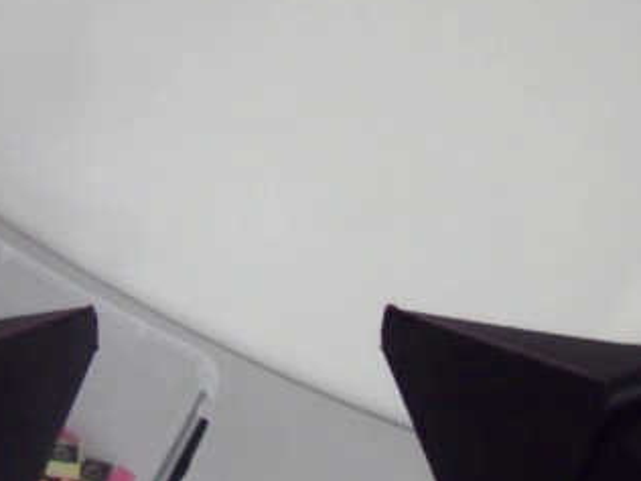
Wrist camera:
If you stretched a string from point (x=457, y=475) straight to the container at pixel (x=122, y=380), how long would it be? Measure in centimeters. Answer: 34.0 centimeters.
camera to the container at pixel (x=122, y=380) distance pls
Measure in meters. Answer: 0.347 meters.
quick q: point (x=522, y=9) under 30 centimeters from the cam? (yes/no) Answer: No.
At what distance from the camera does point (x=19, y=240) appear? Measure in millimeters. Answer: 619 millimeters.
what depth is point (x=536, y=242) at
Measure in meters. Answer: 0.533 meters.
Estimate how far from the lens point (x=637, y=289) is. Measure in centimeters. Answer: 53.1 centimeters.
